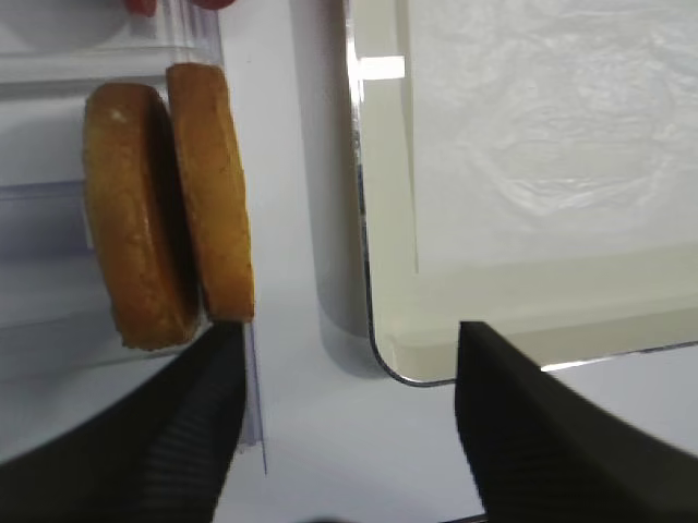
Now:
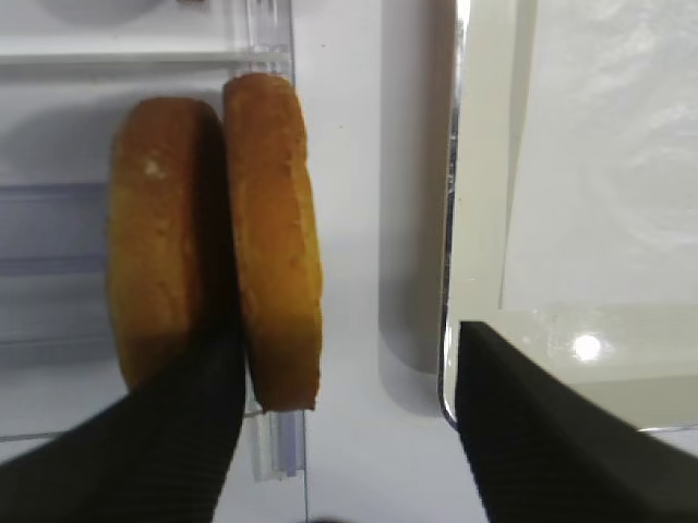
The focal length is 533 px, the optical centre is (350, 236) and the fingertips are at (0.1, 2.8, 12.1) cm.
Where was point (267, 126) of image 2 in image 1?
[199, 83]
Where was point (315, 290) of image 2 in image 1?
[240, 192]
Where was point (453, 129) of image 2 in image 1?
[354, 111]
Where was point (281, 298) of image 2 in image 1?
[214, 197]
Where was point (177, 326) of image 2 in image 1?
[139, 223]
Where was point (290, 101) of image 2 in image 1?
[216, 71]
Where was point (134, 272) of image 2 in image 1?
[106, 184]
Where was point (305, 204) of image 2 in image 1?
[229, 131]
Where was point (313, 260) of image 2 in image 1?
[236, 169]
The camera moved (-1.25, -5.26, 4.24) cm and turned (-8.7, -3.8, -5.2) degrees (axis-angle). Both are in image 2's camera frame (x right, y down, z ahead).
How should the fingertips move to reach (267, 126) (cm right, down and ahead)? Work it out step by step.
Match in image 1: (199, 83)
Lens distortion: small
Corrected for the turn = (199, 83) rotated by (8.7, 3.8, 5.2) degrees = (248, -18)
Disparity in y = -18 − 126 = -144 px
Pixels from centre = -18 − 236 = -254 px
Depth = (focal length × move down − pixels from centre × move ahead) ÷ disparity = (533 × (-5.26) − (-254) × 4.24) ÷ (-144) = (-2803.58 − (-1076.96)) ÷ (-144) = -1726.62 ÷ (-144) = 12.0 cm
Right of the camera = (x − centre x) × depth ÷ focal length = (267 − 350) × 12.0 ÷ 533 = -1.9 cm
Down from the camera = (y − centre y) × depth ÷ focal length = (126 − 236) × 12.0 ÷ 533 = -2.5 cm
From the fingertips = (right, down, depth) − fingertips = (-1.9, -2.5, 12.0) − (0.1, 2.8, 12.1) = (-2.0, -5.3, -0.1) cm
Would closing now pinch that exact spot? no
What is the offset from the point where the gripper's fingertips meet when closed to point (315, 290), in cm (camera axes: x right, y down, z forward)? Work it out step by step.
Match in image 1: (240, 192)
Lens distortion: small
Corrected for the turn = (240, 192) rotated by (8.7, 3.8, 5.2) degrees = (282, 101)
Disparity in y = 101 − 290 = -189 px
Pixels from centre = 101 − 236 = -135 px
Depth = (focal length × move down − pixels from centre × move ahead) ÷ disparity = (533 × (-5.26) − (-135) × 4.24) ÷ (-189) = (-2803.58 − (-572.4)) ÷ (-189) = -2231.18 ÷ (-189) = 11.8 cm
Right of the camera = (x − centre x) × depth ÷ focal length = (315 − 350) × 11.8 ÷ 533 = -0.8 cm
Down from the camera = (y − centre y) × depth ÷ focal length = (290 − 236) × 11.8 ÷ 533 = 1.2 cm
From the fingertips = (right, down, depth) − fingertips = (-0.8, 1.2, 11.8) − (0.1, 2.8, 12.1) = (-0.9, -1.6, -0.3) cm
Would closing now pinch that exact spot? maybe
